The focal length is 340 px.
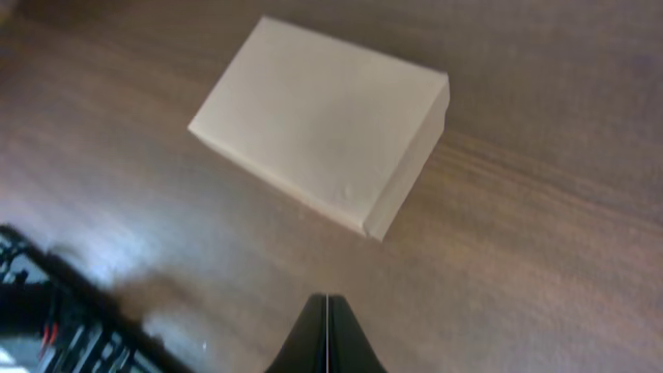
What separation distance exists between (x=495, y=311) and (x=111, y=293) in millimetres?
434

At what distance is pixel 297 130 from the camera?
0.933 feet

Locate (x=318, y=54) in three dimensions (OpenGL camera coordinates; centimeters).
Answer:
(-0.9, 11.9, -30.4)

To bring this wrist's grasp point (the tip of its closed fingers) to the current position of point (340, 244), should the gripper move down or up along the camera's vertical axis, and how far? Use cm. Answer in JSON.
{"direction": "down", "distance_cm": 2.6}

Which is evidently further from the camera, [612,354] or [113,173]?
[113,173]

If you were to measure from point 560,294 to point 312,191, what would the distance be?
0.749 ft

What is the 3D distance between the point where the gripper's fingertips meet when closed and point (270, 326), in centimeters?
28.0

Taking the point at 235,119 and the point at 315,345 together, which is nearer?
the point at 315,345

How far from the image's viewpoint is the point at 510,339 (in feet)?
0.929

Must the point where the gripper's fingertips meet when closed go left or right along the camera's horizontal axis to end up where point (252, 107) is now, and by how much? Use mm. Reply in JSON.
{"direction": "left", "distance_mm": 69}

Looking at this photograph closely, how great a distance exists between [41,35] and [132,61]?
10.54 inches

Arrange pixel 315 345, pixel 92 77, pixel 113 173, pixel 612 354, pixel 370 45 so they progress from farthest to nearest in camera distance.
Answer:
pixel 92 77
pixel 113 173
pixel 370 45
pixel 612 354
pixel 315 345

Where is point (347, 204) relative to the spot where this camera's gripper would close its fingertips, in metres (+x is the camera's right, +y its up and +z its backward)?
(0.014, 0.020, -0.157)

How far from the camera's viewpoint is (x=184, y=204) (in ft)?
1.381

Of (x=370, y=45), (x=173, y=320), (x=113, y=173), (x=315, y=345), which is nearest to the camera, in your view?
(x=315, y=345)

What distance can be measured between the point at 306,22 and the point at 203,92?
172 millimetres

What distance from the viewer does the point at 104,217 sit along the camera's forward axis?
454 millimetres

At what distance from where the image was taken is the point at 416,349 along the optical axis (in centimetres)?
30.1

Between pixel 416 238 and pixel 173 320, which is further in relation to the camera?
pixel 173 320

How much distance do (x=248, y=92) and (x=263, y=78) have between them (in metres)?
0.020

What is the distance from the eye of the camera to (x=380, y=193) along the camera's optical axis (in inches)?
9.78

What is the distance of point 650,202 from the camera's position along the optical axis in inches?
11.18

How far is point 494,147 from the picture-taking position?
335 millimetres

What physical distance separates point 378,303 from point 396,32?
0.314 meters

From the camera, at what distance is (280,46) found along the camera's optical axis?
0.320 m

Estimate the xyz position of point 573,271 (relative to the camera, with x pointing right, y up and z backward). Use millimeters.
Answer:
(209, -74, -285)

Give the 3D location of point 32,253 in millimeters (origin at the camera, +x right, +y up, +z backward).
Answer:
(-401, -92, -451)
